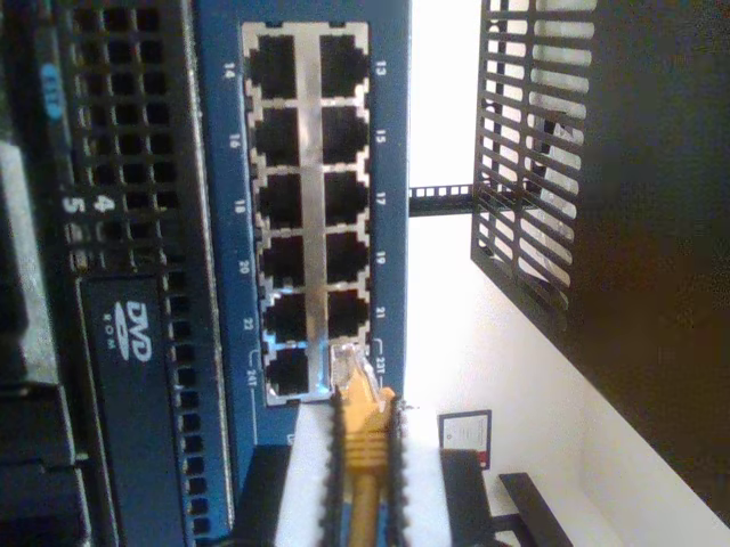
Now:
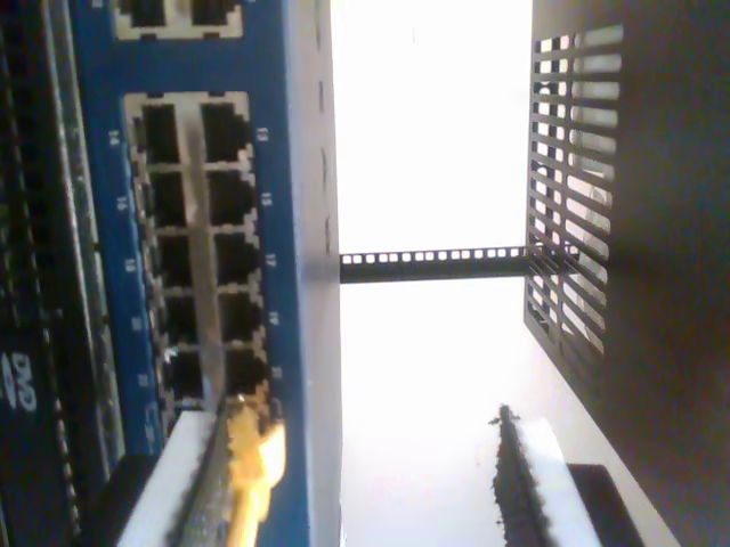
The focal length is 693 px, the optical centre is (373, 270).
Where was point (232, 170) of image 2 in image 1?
[348, 106]
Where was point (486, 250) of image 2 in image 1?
[417, 190]
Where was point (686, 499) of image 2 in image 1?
[665, 413]
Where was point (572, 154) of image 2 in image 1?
[532, 93]
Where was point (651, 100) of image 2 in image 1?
[633, 39]
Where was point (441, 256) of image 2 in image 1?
hidden
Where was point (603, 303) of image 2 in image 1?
[570, 238]
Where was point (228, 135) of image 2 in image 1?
[345, 68]
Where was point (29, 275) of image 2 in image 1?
[148, 218]
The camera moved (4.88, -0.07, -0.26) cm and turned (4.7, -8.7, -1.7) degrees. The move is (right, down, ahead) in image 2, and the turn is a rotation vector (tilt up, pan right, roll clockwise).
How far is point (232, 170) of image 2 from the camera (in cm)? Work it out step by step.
Same point in image 1: (348, 106)
Lens distortion: small
Without the rotation = (348, 106) rotated by (-4.7, 8.7, 1.7) degrees = (457, 165)
Shift in x = 457 - 232 = 225 px
Pixels from centre = 457 - 373 = 84 px
Depth = (focal length × move right - pixels from centre × move ahead) / shift = (693 × 4.88 - 84 × (-0.26)) / 225 = (3381.84 - (-21.84)) / 225 = 3403.68 / 225 = 15.1 cm
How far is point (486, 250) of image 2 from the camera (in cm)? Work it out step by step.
Same point in image 1: (417, 190)
Lens distortion: small
Without the rotation = (417, 190) rotated by (-4.7, 8.7, 1.7) degrees = (526, 249)
Shift in x = 526 - 486 = 40 px
Pixels from centre = 526 - 373 = 153 px
Depth = (focal length × move right - pixels from centre × move ahead) / shift = (693 × 4.88 - 153 × (-0.26)) / 40 = (3381.84 - (-39.78)) / 40 = 3421.62 / 40 = 85.5 cm
